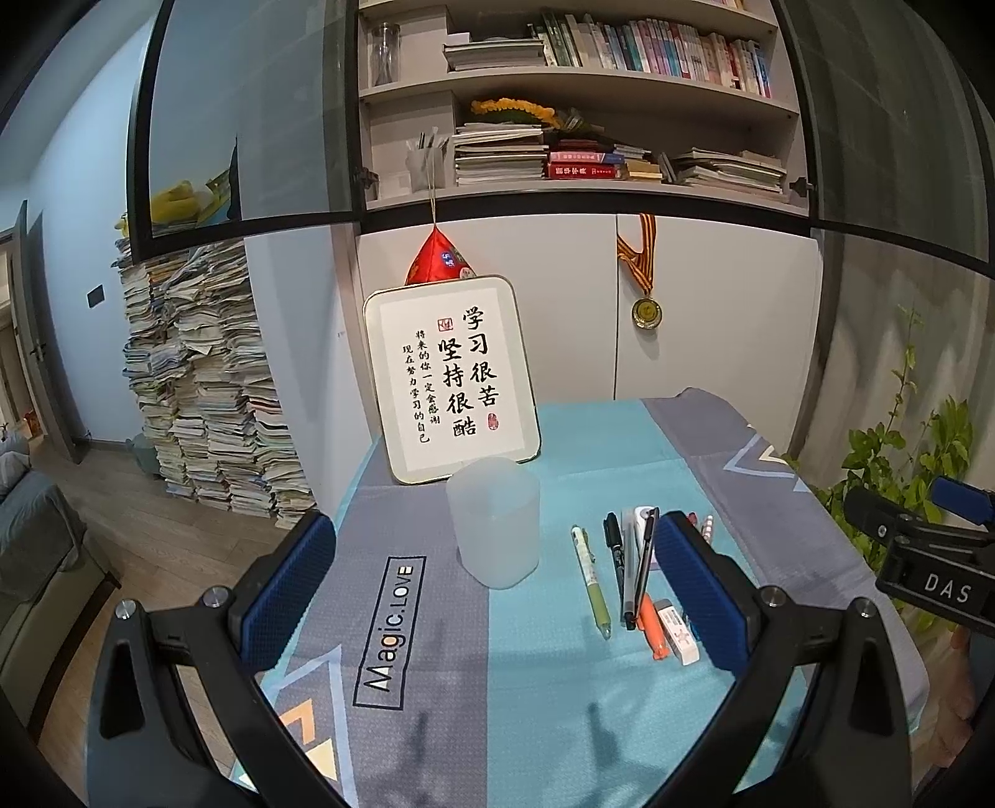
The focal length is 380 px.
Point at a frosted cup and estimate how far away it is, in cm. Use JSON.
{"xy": [492, 495], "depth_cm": 31.4}
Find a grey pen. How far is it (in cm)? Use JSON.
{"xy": [627, 514], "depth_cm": 36.8}
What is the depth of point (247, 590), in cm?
6.3
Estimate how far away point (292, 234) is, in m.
0.62
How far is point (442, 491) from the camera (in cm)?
43.5
